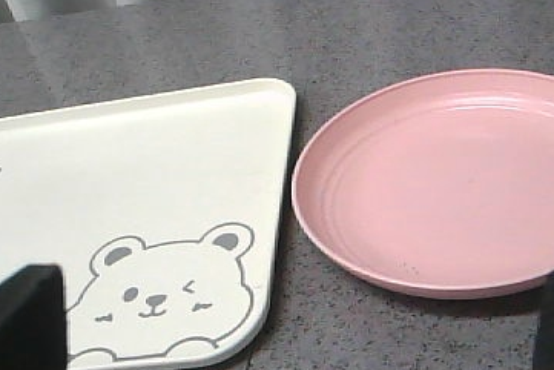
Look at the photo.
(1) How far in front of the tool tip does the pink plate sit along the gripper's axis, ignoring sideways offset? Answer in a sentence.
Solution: The pink plate lies ahead of the gripper tips, along the gripper axis, by 30.5 centimeters.
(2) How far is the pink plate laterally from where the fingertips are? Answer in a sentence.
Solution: The sideways correction needed to align the end effector with the pink plate is 9.6 centimeters right.
